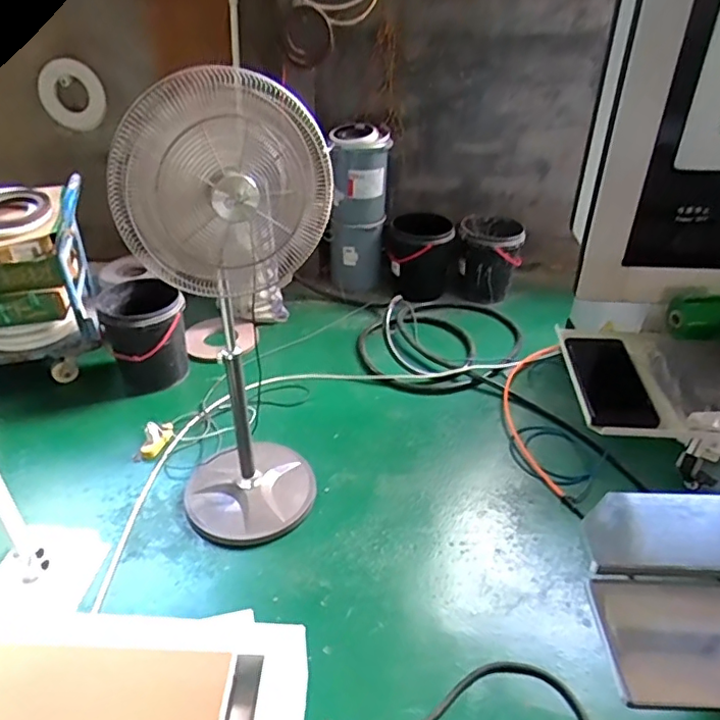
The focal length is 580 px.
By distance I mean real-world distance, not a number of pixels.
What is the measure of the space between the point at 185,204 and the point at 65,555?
3.717 ft

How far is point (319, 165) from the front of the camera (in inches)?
55.26

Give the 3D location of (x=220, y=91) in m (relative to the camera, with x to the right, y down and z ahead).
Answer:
(-0.306, -0.590, 1.276)

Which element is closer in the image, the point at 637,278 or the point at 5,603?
the point at 637,278

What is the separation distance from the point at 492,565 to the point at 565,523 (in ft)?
1.209

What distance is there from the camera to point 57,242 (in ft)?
7.713

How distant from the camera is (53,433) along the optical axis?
90.42 inches

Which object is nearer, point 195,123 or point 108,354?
point 195,123

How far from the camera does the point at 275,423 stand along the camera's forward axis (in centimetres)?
228.4

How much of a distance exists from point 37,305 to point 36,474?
782mm

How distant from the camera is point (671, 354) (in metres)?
0.744

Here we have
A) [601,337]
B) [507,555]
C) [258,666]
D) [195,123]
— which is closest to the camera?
[258,666]

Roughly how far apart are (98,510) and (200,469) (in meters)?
0.368

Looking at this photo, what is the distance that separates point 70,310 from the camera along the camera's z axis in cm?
249.1

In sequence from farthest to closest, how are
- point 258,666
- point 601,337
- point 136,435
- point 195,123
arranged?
point 136,435 → point 195,123 → point 601,337 → point 258,666

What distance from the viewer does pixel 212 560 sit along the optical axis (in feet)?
6.096

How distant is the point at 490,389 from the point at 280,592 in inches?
55.77

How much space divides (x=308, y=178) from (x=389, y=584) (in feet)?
3.969

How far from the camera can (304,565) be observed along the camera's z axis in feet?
6.086

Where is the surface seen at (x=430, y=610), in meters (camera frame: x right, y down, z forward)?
(0.209, 0.739, 1.717)

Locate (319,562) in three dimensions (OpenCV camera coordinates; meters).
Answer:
(-0.130, 0.652, 1.873)

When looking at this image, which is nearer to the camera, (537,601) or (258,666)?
(258,666)

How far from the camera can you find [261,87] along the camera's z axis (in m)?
1.280
